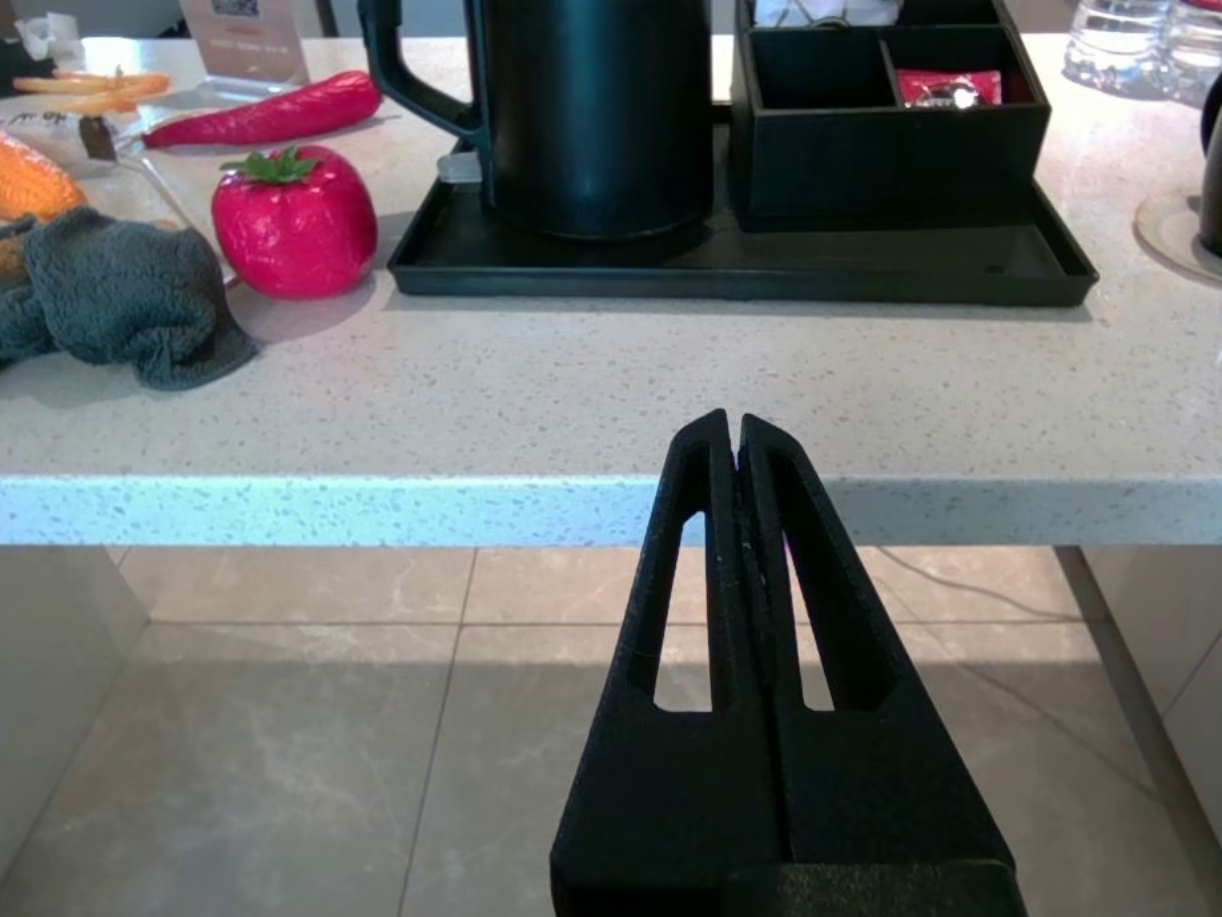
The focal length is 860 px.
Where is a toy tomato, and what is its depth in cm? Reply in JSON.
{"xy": [289, 208], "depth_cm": 40.0}
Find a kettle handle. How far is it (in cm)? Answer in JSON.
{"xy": [454, 115], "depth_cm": 47.9}
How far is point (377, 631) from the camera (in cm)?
116.4
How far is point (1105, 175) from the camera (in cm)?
52.0
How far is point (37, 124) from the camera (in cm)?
55.2
